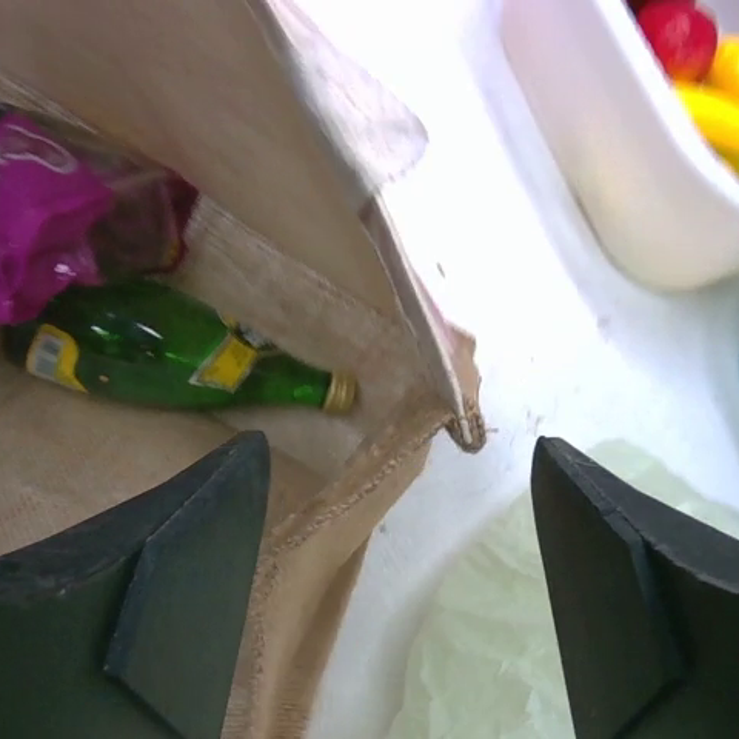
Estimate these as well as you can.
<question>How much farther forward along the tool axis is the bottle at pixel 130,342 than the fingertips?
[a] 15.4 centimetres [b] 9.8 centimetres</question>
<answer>[a] 15.4 centimetres</answer>
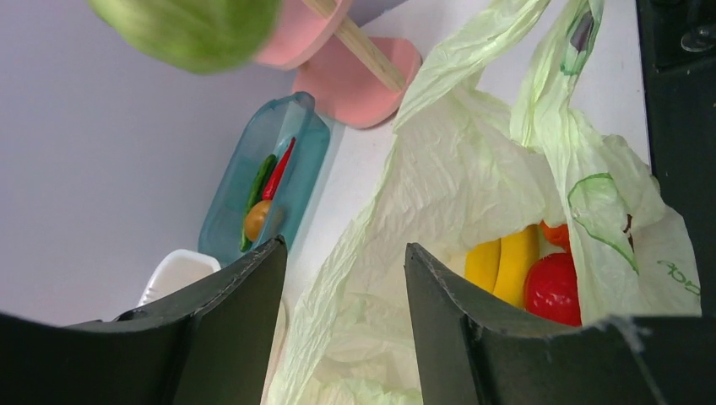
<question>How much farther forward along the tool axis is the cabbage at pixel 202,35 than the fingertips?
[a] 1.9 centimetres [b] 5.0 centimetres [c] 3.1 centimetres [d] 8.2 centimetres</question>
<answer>[d] 8.2 centimetres</answer>
